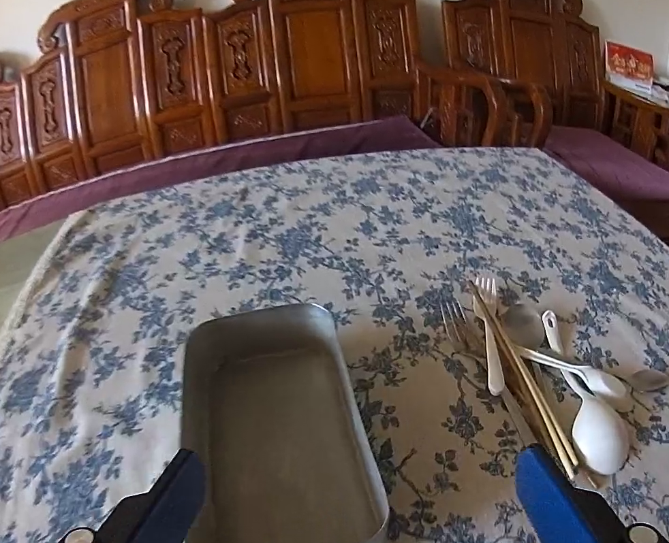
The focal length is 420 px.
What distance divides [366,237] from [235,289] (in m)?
0.178

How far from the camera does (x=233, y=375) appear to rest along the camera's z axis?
35.5 cm

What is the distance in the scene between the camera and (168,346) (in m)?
0.397

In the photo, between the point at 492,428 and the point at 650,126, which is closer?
the point at 492,428

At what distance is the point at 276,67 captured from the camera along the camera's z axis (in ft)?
4.153

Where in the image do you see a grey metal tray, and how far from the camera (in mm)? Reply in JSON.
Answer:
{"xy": [199, 351], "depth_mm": 337}

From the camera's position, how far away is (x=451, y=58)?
1.317m

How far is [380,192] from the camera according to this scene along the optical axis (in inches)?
25.36

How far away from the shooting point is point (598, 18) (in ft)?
4.211

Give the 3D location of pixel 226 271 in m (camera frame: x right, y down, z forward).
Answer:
(-0.129, -0.003, 0.492)

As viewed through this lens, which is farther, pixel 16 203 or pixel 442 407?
pixel 16 203

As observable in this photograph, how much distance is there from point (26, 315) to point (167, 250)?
23.1 cm

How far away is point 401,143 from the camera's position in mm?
1165

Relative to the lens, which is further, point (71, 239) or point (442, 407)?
point (71, 239)

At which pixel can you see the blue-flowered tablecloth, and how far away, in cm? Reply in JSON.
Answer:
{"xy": [295, 228], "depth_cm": 56.6}

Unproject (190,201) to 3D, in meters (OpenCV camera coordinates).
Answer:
(-0.240, -0.123, 0.668)

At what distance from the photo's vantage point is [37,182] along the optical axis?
4.090ft

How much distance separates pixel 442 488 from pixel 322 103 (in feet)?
4.252

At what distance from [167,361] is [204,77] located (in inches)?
45.78
